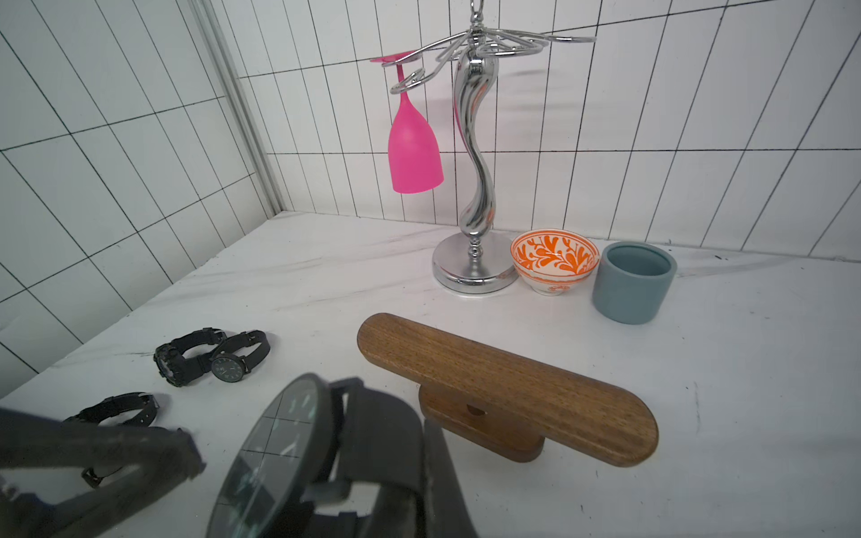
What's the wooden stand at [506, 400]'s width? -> roughly 0.093 metres
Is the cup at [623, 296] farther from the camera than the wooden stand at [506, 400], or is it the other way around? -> the cup
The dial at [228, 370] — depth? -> roughly 0.383 metres
